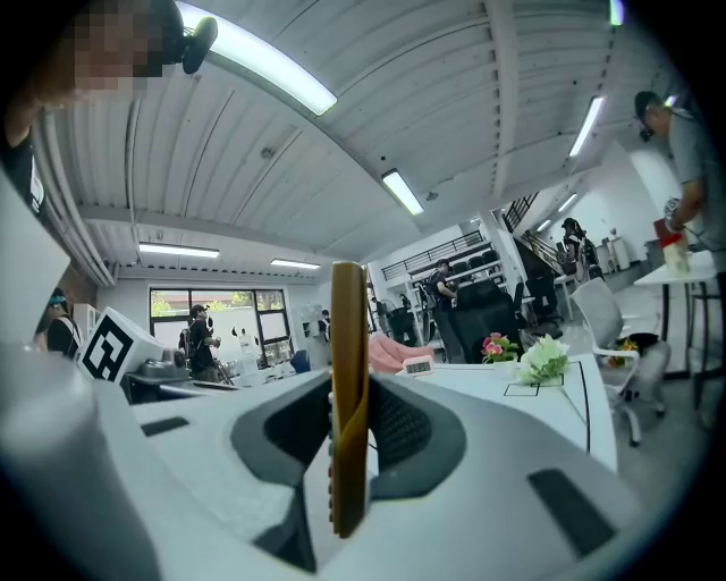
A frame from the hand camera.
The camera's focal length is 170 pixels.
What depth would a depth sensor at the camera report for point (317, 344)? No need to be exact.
15 ft, roughly.
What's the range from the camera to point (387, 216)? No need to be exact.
Roughly 10 ft.
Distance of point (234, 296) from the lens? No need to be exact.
Depth: 13 ft.
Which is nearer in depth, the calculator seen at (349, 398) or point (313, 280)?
Closer: the calculator seen at (349, 398)
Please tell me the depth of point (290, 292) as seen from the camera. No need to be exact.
16 ft from the camera.
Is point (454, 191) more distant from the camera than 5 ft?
yes
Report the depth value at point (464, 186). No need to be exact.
8 ft, roughly.
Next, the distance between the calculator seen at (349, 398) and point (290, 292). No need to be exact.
Close to 17 ft.
